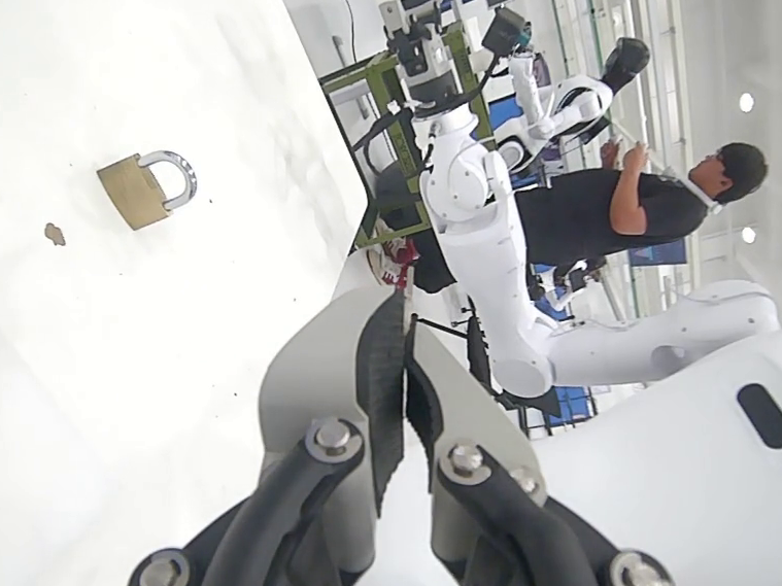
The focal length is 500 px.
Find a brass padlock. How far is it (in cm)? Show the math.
Pixel: (130, 183)
Opposite edges: (137, 156), (167, 216)
Apparent size = sqrt((167 - 137)^2 + (216 - 156)^2) = 67 px
Actual size ≈ 4.1 cm
Distance = focal length * actual size / apparent size = 500 * 4.1 / 67 = 30.6 cm
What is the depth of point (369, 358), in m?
0.11
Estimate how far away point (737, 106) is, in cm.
504.6
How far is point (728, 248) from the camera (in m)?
5.58
